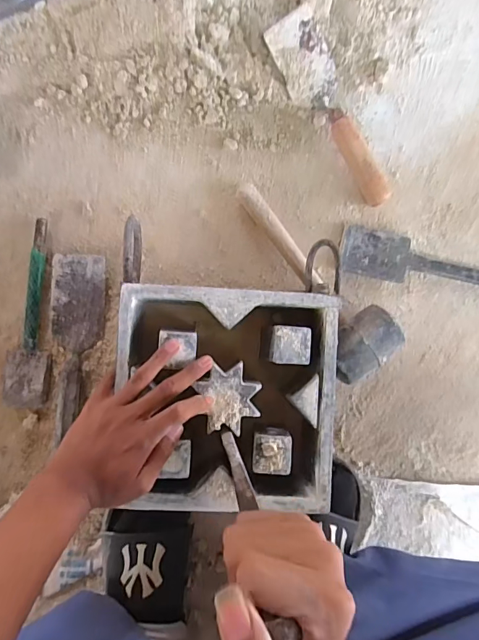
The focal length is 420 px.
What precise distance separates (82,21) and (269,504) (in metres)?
0.642

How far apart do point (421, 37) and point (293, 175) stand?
0.281 metres

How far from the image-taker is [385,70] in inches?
23.30

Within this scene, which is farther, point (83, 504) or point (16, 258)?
point (16, 258)

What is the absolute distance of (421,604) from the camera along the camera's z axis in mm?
431

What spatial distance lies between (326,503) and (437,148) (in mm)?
510

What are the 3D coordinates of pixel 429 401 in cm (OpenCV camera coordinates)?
(26.5, 11.3, 57.8)

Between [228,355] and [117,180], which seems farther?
[117,180]

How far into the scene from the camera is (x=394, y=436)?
0.574 meters

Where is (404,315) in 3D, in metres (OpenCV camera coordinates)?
(0.229, -0.007, 0.578)

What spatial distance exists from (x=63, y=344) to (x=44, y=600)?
330 millimetres

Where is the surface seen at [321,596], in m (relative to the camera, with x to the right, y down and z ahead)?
(0.040, 0.136, 0.202)

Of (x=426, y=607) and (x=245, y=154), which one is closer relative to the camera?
(x=426, y=607)

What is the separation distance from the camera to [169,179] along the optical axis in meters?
0.577

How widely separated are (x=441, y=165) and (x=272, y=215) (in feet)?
0.870

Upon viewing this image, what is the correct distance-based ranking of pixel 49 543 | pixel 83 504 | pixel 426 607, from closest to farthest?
pixel 49 543, pixel 83 504, pixel 426 607

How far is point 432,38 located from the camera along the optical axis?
613 millimetres

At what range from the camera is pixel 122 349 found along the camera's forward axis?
42.5cm

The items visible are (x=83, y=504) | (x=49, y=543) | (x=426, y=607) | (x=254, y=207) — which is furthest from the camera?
(x=254, y=207)

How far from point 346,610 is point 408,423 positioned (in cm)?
41.3

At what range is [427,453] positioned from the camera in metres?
0.578

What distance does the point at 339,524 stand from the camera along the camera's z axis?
508 millimetres

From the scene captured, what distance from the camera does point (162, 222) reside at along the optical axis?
0.573 metres
